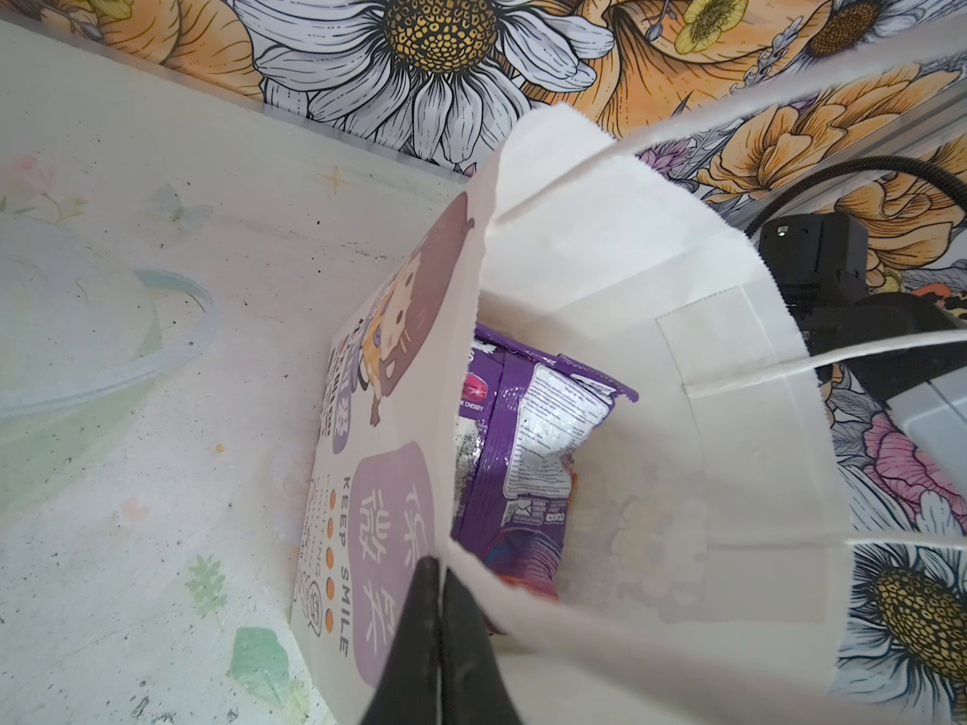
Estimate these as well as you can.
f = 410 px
Where does the translucent round dish at pixel <34, 376> sit laterally compared with the fingertips?
A. left by 26.1 cm
B. right by 26.1 cm
Answer: A
Looking at the image, how far left or right of the fingertips is the purple snack packet at pixel <529, 440>?
A. right by 4.3 cm
B. left by 4.3 cm
Answer: A
How far does the arm still need to advance before the fingertips are even with the purple snack packet at pixel <529, 440>?
A. 4.8 cm
B. 17.5 cm
C. 9.1 cm
D. 33.5 cm
Answer: C
What's the approach-axis offset to the translucent round dish at pixel <34, 376> from the fingertips?
A. 17.0 cm
B. 9.8 cm
C. 29.5 cm
D. 51.1 cm
Answer: A
